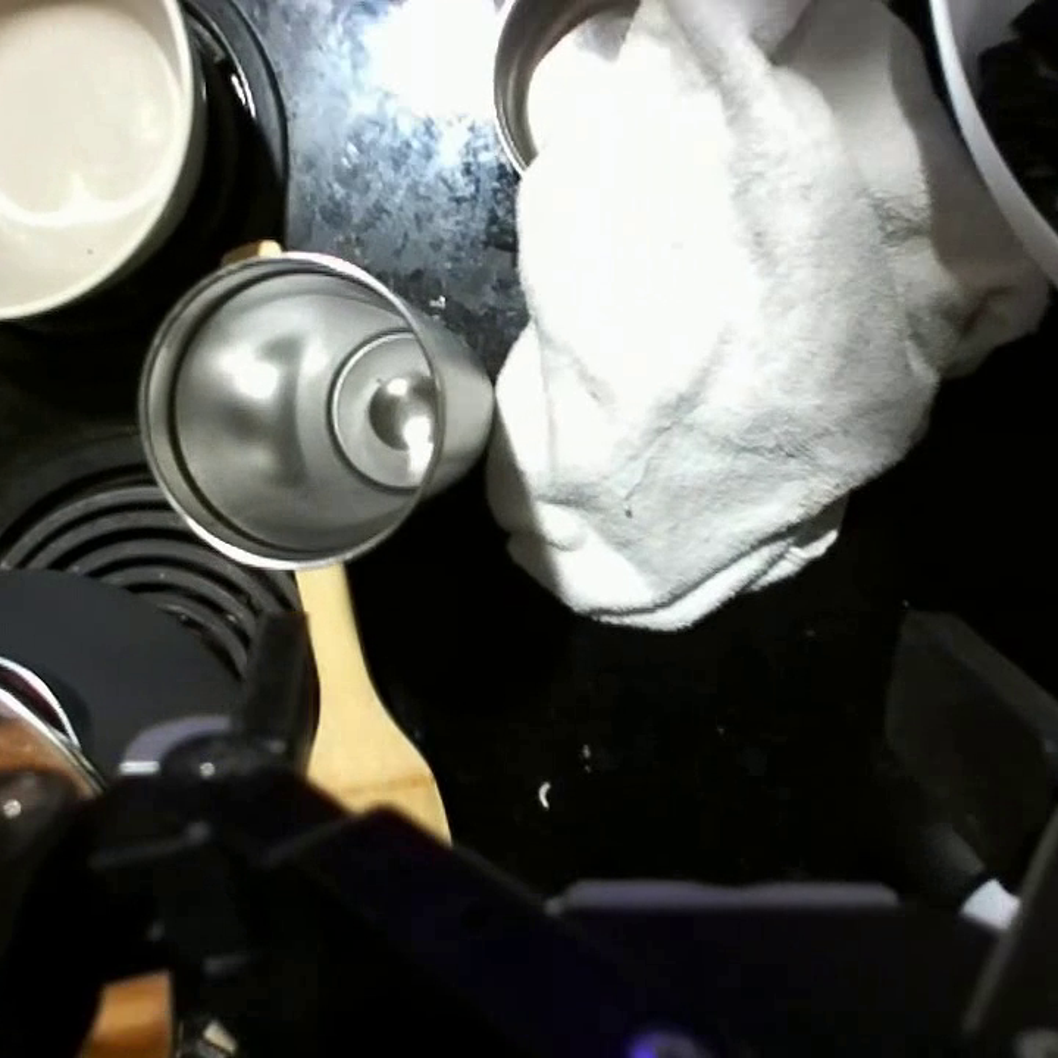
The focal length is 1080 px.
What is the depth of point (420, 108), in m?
0.44
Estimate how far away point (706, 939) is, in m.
0.09
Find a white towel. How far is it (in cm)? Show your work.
Position in the image: (776, 269)
Opposite edges: (549, 141), (894, 461)
Apparent size = √((894 - 549)² + (461 - 141)²) = 471 px
Actual size ≈ 16.8 cm
Depth = focal length × actual size / apparent size = 1080 × 16.8 / 471 = 38.5 cm
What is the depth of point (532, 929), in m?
0.08
